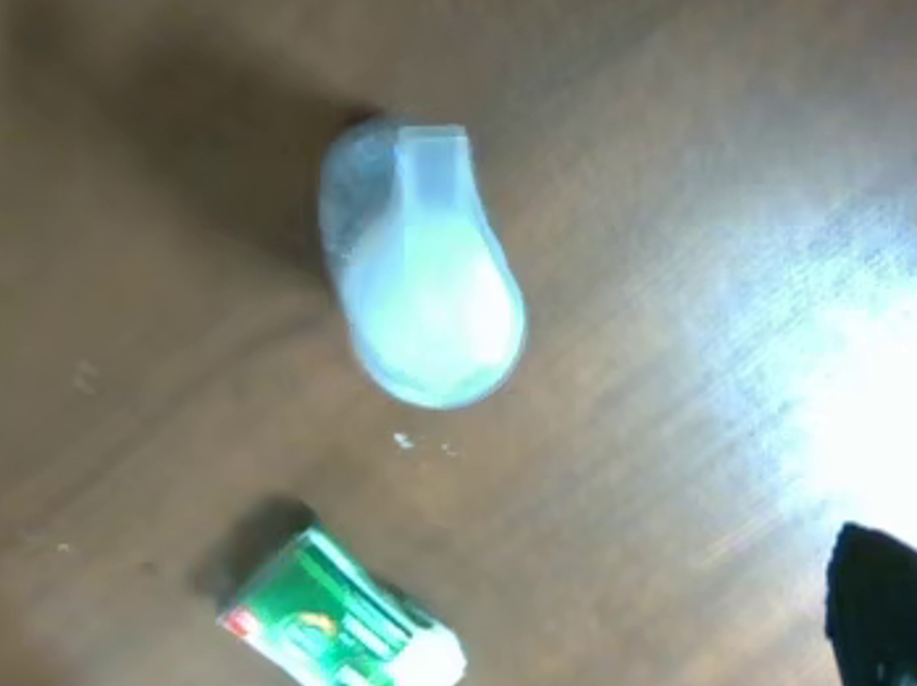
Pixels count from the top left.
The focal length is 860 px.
In the wrist-mounted camera's frame, is an up or a down shift needed to point at the green packet? Answer in a sentence. Answer: In this camera frame, the fingers aim at the green packet once they move down.
Relative to my fingertips, how far to the side is the green packet, in cm? Answer in a sentence. Answer: The lateral shift required before the jaws line up with the green packet is 0.2 cm to the left.
Along the gripper's pointing direction, would the green packet lie beyond a 7.3 cm advance? Answer: Yes.
